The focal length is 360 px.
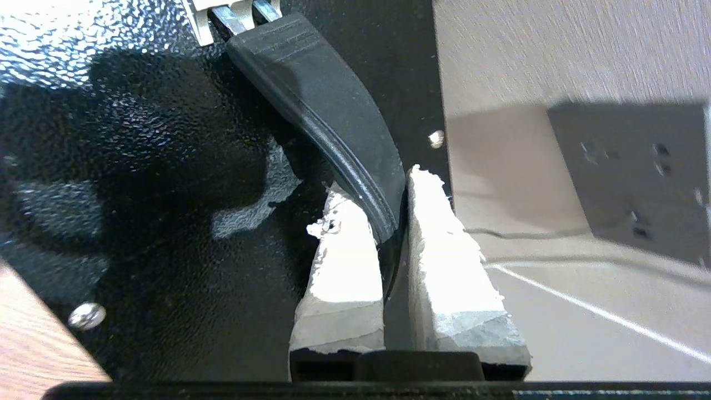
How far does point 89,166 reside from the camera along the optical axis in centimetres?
11.2

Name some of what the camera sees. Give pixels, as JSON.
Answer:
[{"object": "black carry handle", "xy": [328, 110]}]
